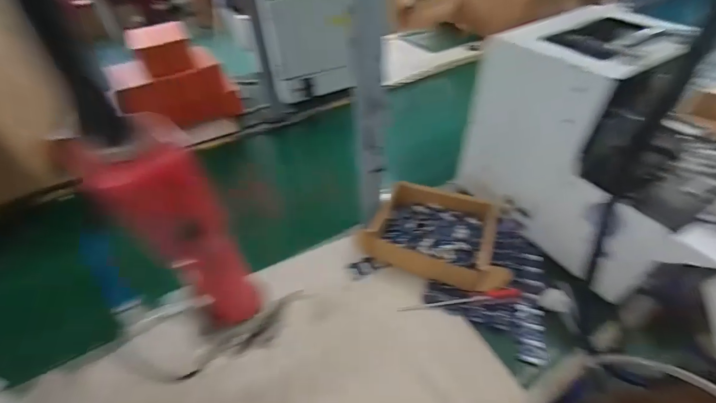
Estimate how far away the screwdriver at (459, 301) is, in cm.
46.4
